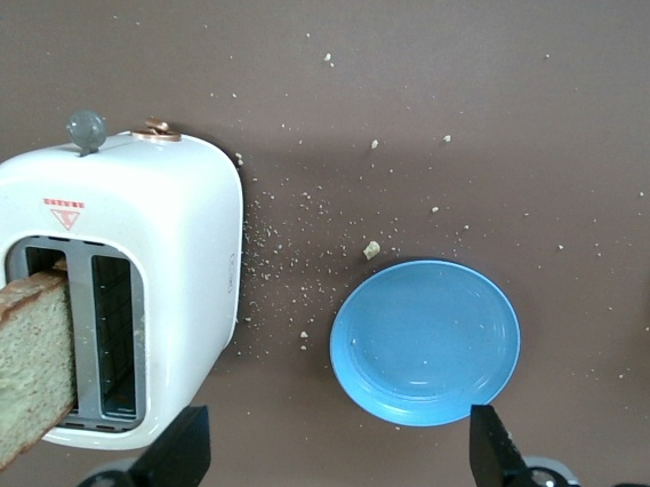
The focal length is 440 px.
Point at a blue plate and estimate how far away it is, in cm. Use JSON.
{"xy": [425, 340], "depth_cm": 48.0}
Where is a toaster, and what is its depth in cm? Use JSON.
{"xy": [143, 213], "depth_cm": 27.5}
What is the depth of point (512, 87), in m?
0.40
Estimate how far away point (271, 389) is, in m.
0.51
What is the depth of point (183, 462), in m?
0.13
